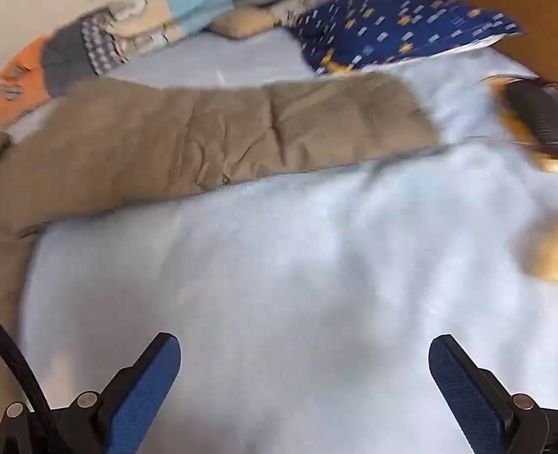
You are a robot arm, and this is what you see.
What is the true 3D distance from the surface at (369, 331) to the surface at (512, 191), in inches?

6.7 inches.

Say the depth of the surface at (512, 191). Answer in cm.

19.0 centimeters.

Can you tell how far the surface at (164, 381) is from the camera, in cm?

9.1 centimeters.

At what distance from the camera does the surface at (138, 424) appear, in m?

0.069 meters.

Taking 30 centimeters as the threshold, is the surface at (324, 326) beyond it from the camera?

No.

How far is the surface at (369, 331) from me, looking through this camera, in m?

0.146 meters.

